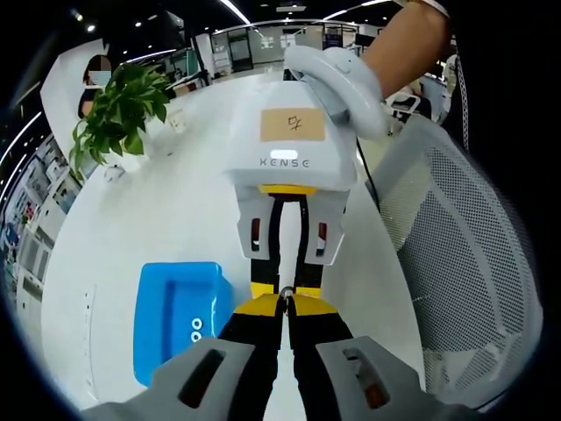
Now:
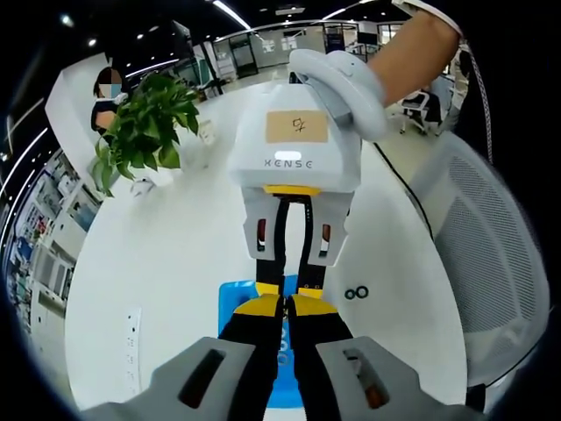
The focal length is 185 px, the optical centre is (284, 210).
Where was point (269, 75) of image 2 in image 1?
[264, 71]
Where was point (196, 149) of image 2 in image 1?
[167, 138]
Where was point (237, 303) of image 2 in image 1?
[163, 286]
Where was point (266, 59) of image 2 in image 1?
[262, 55]
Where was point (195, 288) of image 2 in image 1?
[136, 270]
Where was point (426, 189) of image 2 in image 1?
[391, 181]
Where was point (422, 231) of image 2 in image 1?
[380, 229]
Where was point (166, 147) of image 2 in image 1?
[132, 134]
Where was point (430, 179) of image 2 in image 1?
[396, 169]
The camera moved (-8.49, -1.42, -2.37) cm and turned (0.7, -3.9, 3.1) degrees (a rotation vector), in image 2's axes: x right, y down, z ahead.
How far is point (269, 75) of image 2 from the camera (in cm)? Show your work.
Match in image 1: (264, 71)
Lens distortion: too large to triangulate
Depth by eye ≈ 400.4 cm
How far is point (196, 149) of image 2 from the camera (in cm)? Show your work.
Match in image 1: (167, 138)
Lens distortion: too large to triangulate
Depth by eye ≈ 62.1 cm
